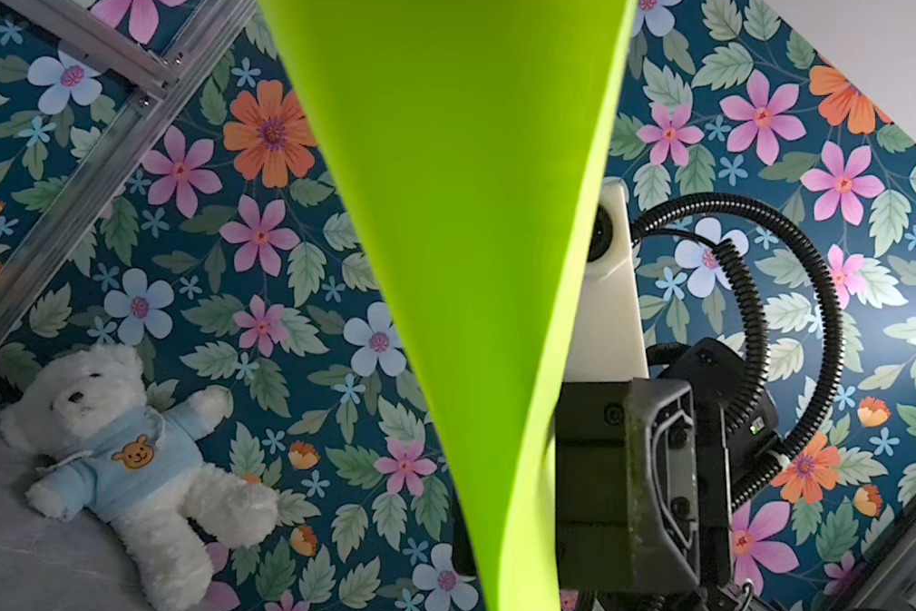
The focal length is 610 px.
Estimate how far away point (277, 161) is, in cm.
75.4
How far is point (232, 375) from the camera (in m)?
0.779
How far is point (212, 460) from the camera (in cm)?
78.7
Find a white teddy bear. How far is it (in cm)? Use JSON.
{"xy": [131, 472], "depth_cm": 68.4}
